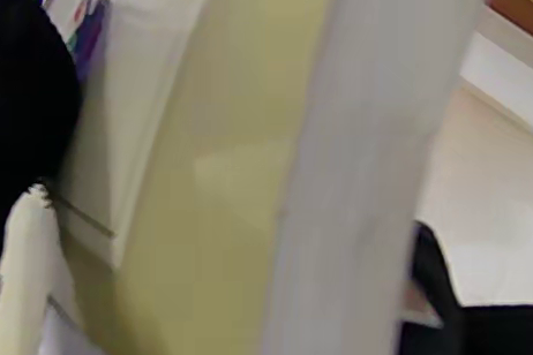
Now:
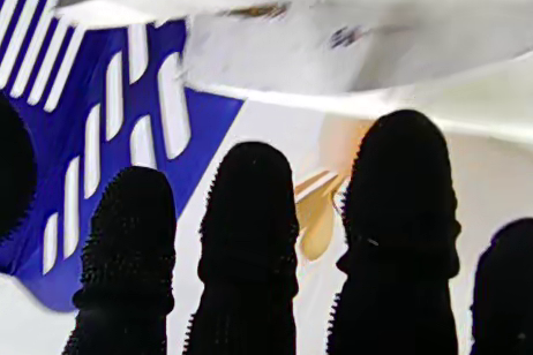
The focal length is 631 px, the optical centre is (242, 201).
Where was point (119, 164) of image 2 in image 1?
hidden
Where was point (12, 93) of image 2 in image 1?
out of view
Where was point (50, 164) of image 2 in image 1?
out of view
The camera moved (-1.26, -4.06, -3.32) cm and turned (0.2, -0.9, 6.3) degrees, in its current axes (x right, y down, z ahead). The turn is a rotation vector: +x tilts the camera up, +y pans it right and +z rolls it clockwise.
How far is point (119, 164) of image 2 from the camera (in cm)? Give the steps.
In image 1: hidden, so can't triangulate
Depth by eye ≈ 23.2 cm
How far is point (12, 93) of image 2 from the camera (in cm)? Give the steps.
In image 1: out of view, so can't triangulate
Depth by eye ≈ 27.1 cm
